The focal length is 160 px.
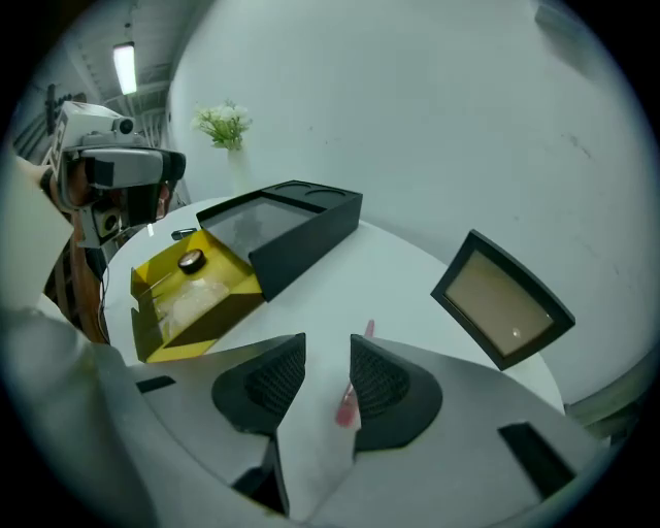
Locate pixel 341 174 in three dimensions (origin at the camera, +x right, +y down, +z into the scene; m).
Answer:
(0.029, -0.219, 0.366)

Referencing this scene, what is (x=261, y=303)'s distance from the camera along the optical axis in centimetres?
18.6

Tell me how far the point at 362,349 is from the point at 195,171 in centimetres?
202.1

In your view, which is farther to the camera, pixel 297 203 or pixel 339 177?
pixel 339 177

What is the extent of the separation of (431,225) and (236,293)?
1.204 feet

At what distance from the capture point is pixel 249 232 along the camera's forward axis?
20.3 centimetres

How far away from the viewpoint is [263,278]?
0.166 metres

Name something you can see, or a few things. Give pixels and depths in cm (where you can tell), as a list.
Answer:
- pink stick (349, 403): 11.0 cm
- yellow box (200, 308)

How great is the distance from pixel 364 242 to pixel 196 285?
30.5cm

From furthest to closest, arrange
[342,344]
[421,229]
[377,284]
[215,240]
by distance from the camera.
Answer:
[421,229]
[215,240]
[377,284]
[342,344]

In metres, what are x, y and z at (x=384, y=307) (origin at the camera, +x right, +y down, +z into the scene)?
(0.071, 0.062, 0.193)

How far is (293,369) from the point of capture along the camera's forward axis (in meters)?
0.095

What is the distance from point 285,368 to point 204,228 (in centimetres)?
25.4

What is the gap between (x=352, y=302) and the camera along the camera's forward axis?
7.80 inches

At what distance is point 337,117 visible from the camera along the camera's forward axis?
0.287 meters

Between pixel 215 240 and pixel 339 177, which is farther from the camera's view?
pixel 339 177

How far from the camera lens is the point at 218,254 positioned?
25.1cm

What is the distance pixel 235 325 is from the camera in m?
0.160
